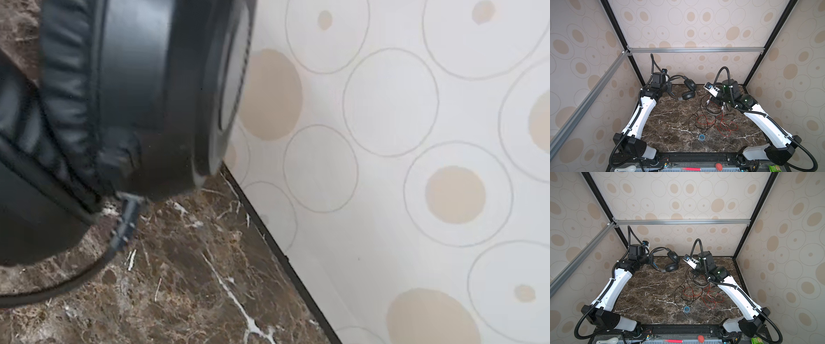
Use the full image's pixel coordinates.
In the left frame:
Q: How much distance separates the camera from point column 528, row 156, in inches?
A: 18.8 inches from the camera.
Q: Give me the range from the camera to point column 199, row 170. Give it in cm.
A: The camera is 15.6 centimeters from point column 199, row 170.
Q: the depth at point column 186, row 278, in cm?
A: I'd say 52.1 centimeters.
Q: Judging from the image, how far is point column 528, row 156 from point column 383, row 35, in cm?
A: 17.4 centimeters or so.
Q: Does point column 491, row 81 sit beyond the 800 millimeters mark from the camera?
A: no
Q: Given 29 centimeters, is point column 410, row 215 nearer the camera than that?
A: no
